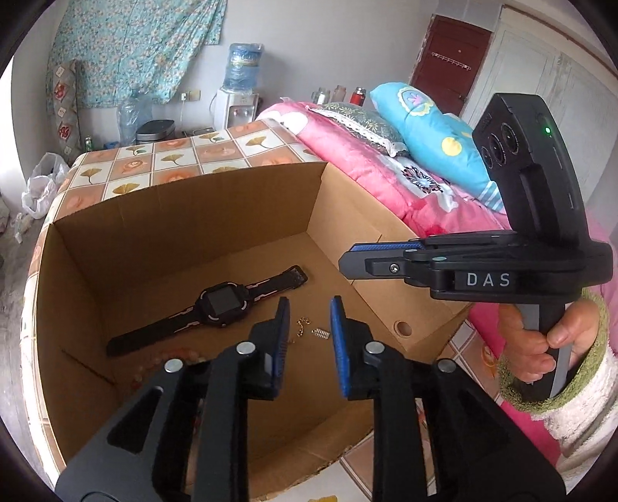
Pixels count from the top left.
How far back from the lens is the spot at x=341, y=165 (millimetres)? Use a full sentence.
Along the camera's viewing axis, the spot at x=341, y=165 is 489 millimeters out.

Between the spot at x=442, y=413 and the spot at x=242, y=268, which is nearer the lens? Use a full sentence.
In this photo, of the spot at x=242, y=268 and the spot at x=442, y=413, the one closer to the camera is the spot at x=442, y=413.

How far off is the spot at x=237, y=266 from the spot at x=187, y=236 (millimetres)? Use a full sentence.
The straight-line distance between the spot at x=187, y=236 and the spot at x=237, y=266 is 74 millimeters.

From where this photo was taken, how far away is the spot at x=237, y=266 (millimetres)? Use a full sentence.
The camera is separated from the spot at x=237, y=266 by 271 millimeters.

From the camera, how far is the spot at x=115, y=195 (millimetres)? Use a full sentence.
As far as I can tell, the spot at x=115, y=195 is 299 millimeters from the camera.

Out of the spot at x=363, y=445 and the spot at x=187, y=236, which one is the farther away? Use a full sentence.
Seen from the camera, of the spot at x=363, y=445 and the spot at x=187, y=236 the further one is the spot at x=187, y=236.

